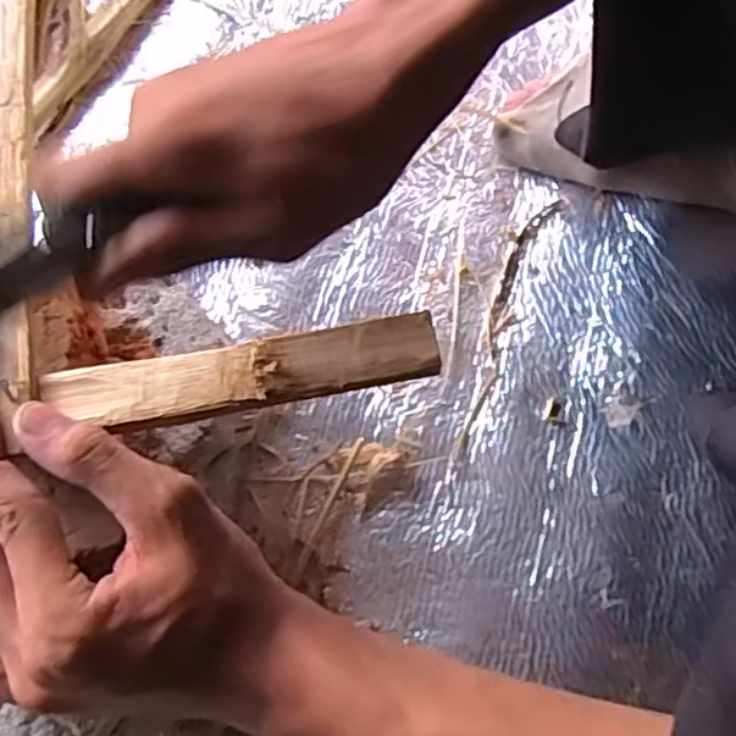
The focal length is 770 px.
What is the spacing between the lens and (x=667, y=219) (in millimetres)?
476

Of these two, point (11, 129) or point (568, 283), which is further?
point (568, 283)

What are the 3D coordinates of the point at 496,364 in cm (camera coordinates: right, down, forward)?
(7.3, -0.4, 45.6)

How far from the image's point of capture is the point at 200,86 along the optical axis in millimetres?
231

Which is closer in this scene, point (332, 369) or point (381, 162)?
point (381, 162)

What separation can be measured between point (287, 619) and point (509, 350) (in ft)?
0.753

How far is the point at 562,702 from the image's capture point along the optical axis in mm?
278

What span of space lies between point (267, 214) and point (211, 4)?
1.119 feet

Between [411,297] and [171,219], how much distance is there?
24.9 centimetres

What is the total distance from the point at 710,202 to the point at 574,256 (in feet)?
0.282

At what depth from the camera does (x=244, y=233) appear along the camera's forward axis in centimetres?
23.9

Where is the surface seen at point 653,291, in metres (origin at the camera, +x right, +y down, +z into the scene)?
(0.166, -0.047, 0.462)

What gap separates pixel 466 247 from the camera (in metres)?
0.476

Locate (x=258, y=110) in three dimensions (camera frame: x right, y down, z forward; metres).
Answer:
(-0.034, -0.081, 0.230)

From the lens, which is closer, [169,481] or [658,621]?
[169,481]

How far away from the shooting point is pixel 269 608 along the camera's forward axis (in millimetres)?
281

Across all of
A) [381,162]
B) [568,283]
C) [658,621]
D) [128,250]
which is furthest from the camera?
[568,283]

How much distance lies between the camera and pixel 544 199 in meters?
0.483

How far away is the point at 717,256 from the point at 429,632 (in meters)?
0.273

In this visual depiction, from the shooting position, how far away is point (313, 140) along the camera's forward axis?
0.236 meters

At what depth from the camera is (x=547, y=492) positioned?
0.436m

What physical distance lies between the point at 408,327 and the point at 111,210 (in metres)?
0.129

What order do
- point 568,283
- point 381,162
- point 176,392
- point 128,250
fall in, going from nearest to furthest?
1. point 128,250
2. point 381,162
3. point 176,392
4. point 568,283
